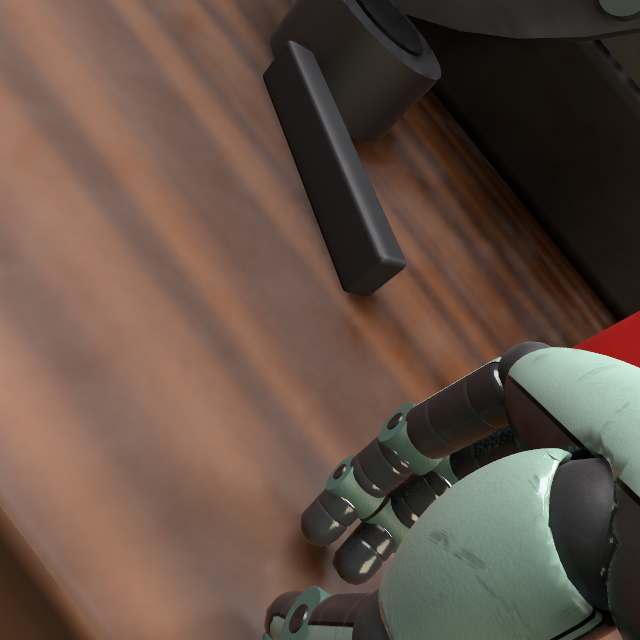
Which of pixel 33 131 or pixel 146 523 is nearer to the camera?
pixel 146 523

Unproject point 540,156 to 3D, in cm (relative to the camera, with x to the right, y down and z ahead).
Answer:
(18.1, -13.4, 46.4)

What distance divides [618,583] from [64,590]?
10.7cm

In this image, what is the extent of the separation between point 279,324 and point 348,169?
0.280 ft

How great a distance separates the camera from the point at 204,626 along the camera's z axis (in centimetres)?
13.2

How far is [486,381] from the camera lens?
0.121 m

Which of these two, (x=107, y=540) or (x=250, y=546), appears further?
(x=250, y=546)

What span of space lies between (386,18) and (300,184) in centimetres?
12.0

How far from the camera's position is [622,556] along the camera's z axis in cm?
6.1

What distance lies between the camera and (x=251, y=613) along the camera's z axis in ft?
0.462

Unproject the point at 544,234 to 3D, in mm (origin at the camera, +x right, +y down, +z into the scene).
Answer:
(195, -74, 491)

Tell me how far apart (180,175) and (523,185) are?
0.352m

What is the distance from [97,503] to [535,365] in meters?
0.101

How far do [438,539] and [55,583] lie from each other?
85 millimetres

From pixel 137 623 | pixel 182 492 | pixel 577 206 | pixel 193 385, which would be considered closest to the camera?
pixel 137 623

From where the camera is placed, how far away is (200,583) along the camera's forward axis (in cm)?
13.6

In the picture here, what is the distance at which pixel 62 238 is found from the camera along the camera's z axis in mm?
164

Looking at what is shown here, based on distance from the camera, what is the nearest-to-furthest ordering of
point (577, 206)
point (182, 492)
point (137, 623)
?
point (137, 623), point (182, 492), point (577, 206)

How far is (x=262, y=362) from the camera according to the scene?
18.9cm

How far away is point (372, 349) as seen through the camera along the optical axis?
0.768ft

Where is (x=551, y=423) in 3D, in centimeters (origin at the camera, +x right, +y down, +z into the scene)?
(3.5, 1.6, 8.6)

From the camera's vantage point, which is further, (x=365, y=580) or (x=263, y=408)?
(x=263, y=408)

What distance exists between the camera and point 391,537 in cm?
15.2
